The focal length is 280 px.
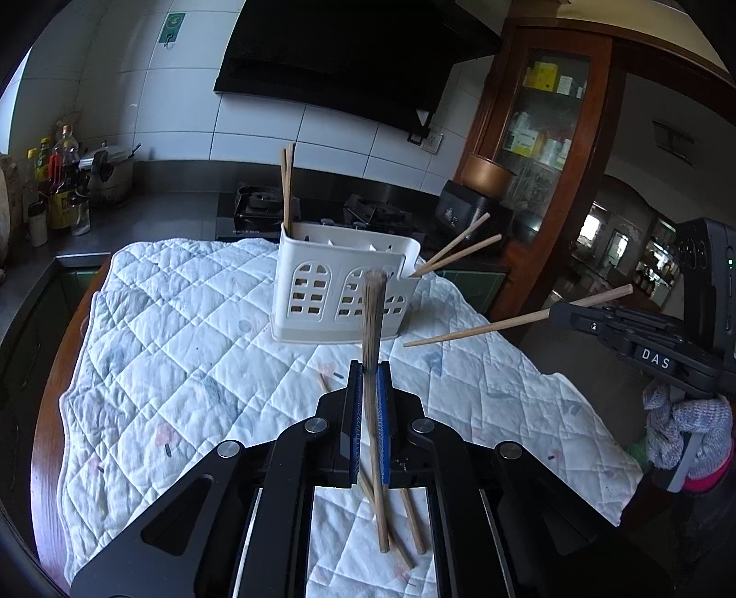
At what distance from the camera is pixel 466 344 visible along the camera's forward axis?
1.559 feet

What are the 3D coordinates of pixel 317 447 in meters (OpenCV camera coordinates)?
(-0.015, 0.043, 0.073)

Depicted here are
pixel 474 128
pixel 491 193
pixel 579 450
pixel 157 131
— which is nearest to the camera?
pixel 579 450

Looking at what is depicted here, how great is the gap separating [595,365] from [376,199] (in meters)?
2.771

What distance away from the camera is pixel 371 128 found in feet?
3.443

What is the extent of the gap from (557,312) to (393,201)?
119.5 centimetres

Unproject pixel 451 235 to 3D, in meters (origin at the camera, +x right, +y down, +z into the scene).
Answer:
(0.327, -0.252, 1.108)

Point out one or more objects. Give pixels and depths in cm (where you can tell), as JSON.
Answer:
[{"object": "quilted cloth", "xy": [184, 350], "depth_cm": 28.8}, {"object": "white plastic utensil holder", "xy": [342, 295], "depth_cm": 34.6}, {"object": "wooden cabinet", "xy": [542, 137], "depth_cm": 98.0}, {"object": "round wooden table", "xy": [50, 391]}, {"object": "wooden chopstick", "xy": [373, 331]}]

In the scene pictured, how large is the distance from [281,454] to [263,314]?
355 millimetres

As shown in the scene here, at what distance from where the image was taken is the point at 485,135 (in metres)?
1.201

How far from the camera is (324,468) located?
0.065 meters

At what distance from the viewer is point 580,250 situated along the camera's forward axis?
446.4 cm

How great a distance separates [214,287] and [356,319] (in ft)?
0.790

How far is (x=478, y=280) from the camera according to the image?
41.46 inches

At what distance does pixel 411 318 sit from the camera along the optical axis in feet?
1.640

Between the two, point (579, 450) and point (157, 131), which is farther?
point (157, 131)

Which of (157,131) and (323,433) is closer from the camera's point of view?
(323,433)

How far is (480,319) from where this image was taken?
566 mm
